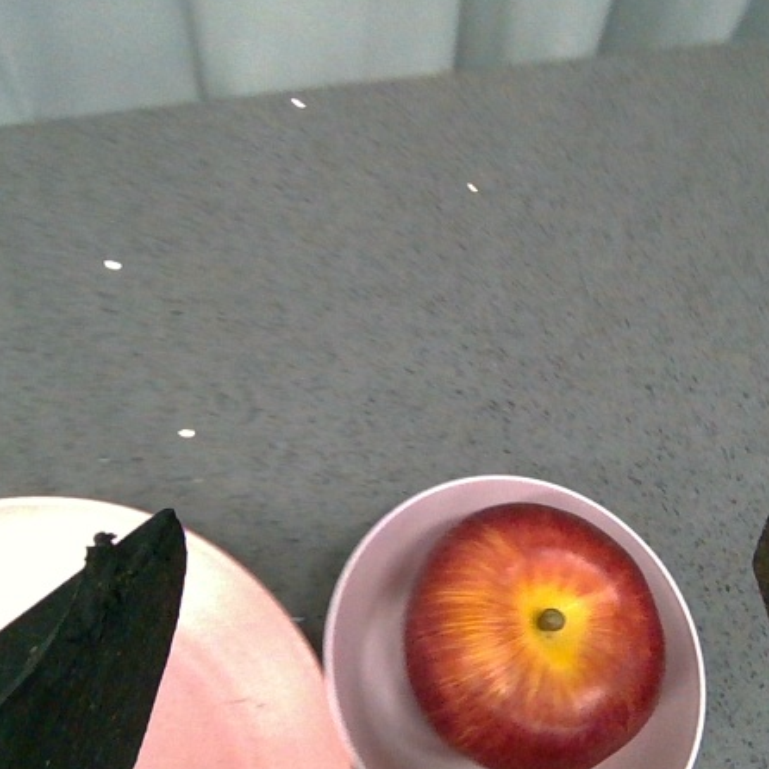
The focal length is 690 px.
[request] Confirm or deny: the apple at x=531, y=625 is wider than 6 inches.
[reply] nope
